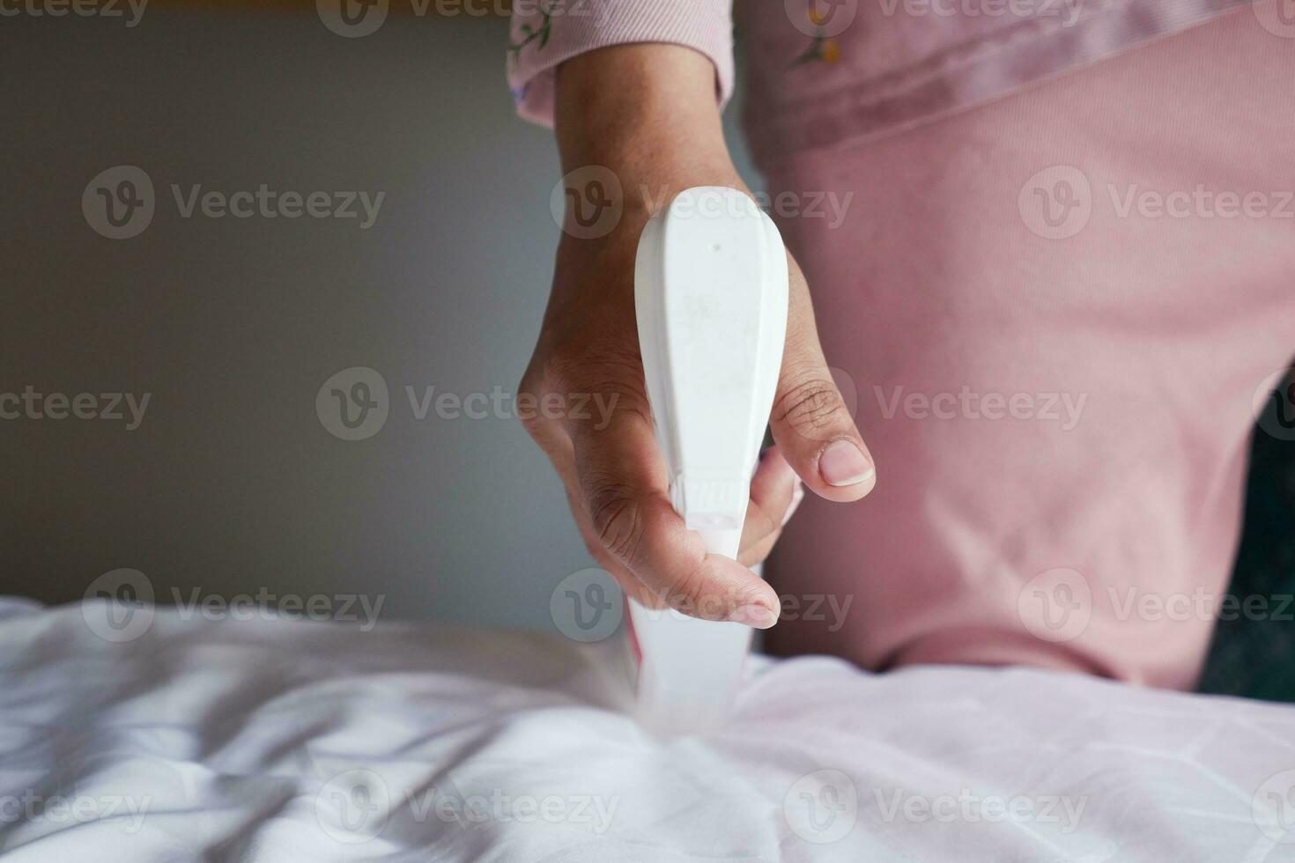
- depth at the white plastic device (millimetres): 382
